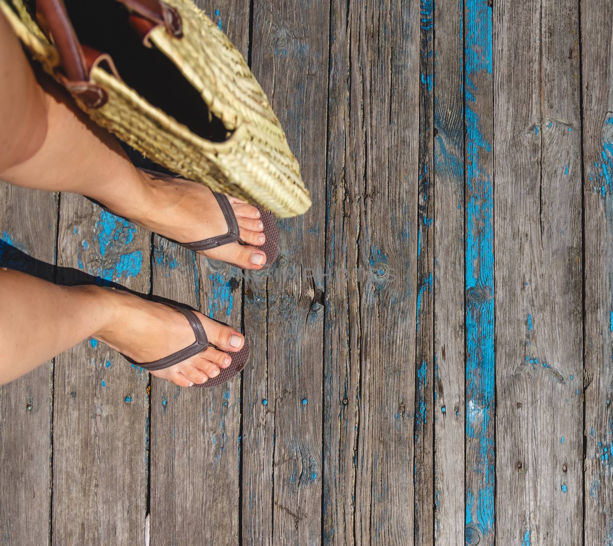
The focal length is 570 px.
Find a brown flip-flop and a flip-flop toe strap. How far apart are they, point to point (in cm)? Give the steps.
Brown flip-flop: at (232, 229), depth ≈ 73.8 cm
Flip-flop toe strap: at (182, 352), depth ≈ 73.3 cm
Difference across the image ≈ 17.0 cm
Depth difference = 73.8 - 73.3 = 0.5 cm
Distance = √(difference across the image² + depth difference²) = √(17.0² + 0.5²) = 17.0 cm
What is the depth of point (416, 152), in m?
0.773
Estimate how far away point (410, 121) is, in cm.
77.4
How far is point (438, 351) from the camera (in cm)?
76.6
